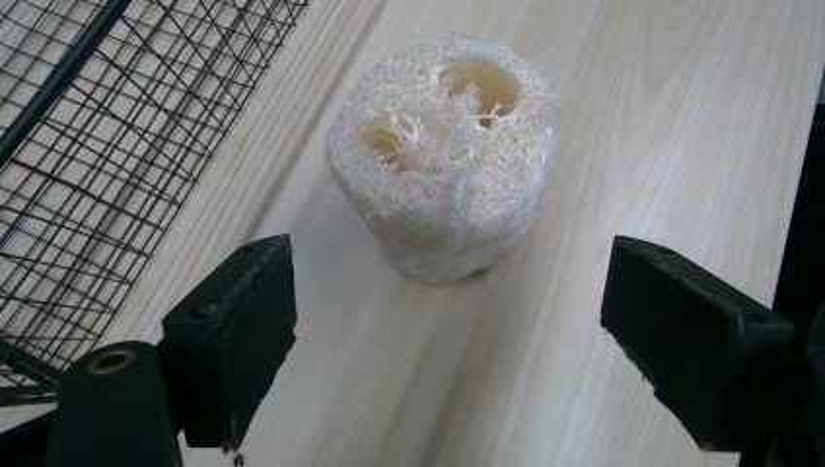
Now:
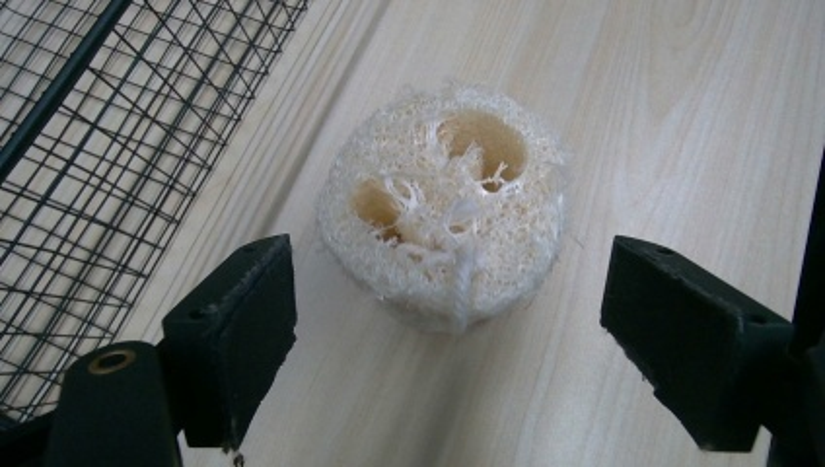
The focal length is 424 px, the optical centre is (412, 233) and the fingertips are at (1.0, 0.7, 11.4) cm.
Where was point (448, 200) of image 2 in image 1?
[447, 133]
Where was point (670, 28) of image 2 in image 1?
[666, 7]
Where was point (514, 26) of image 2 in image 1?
[517, 4]
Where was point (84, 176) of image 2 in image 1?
[92, 158]
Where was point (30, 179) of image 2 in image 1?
[40, 160]
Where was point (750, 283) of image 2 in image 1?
[737, 245]
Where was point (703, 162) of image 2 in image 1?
[695, 132]
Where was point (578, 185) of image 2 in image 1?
[575, 152]
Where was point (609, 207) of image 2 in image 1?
[604, 173]
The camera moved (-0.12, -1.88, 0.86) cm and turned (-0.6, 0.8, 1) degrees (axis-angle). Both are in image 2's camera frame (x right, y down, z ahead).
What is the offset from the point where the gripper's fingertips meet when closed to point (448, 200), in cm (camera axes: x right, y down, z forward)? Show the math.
Match in image 1: (447, 133)
Lens distortion: small
Corrected for the turn = (447, 133) rotated by (0.6, -0.8, -1) degrees = (439, 128)
Parallax in y = 128 − 200 = -72 px
Pixels from centre = 128 − 233 = -105 px
Depth = (focal length × move down − pixels from centre × move ahead) ÷ parallax = (424 × (-1.88) − (-105) × 0.86) ÷ (-72) = (-797.12 − (-90.3)) ÷ (-72) = -706.82 ÷ (-72) = 9.8 cm
Right of the camera = (x − centre x) × depth ÷ focal length = (448 − 412) × 9.8 ÷ 424 = 0.8 cm
Down from the camera = (y − centre y) × depth ÷ focal length = (200 − 233) × 9.8 ÷ 424 = -0.8 cm
From the fingertips = (right, down, depth) − fingertips = (0.8, -0.8, 9.8) − (1.0, 0.7, 11.4) = (-0.2, -1.5, -1.6) cm
If I closed now, would that point be between the fingertips? no
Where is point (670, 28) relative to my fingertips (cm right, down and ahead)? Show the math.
Match in image 1: (666, 7)
Lens distortion: small
Corrected for the turn = (666, 7) rotated by (0.6, -0.8, -1) degrees = (655, -1)
Parallax in y = -1 − 28 = -29 px
Pixels from centre = -1 − 233 = -234 px
Depth = (focal length × move down − pixels from centre × move ahead) ÷ parallax = (424 × (-1.88) − (-234) × 0.86) ÷ (-29) = (-797.12 − (-201.24)) ÷ (-29) = -595.88 ÷ (-29) = 20.5 cm
Right of the camera ≈ 12.6 cm
Down from the camera ≈ -10.1 cm
From the fingertips = (right, down, depth) − fingertips = (12.6, -10.1, 20.5) − (1.0, 0.7, 11.4) = (11.6, -10.8, 9.1) cm
If I closed now, would that point be between the fingertips? no
